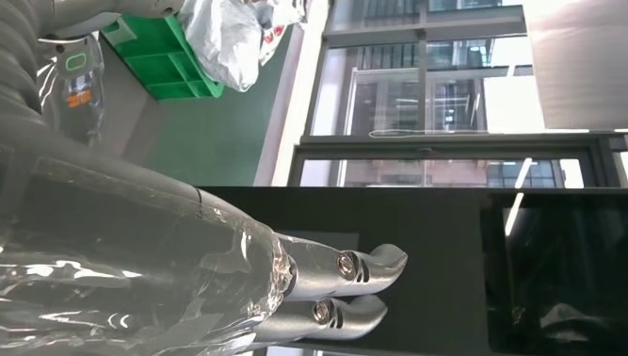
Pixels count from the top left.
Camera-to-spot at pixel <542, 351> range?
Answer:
approximately 10.8 inches
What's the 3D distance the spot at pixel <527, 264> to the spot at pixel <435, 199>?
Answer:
approximately 3.4 inches
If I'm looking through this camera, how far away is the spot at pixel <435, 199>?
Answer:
approximately 13.7 inches
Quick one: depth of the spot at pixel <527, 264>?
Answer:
approximately 12.0 inches
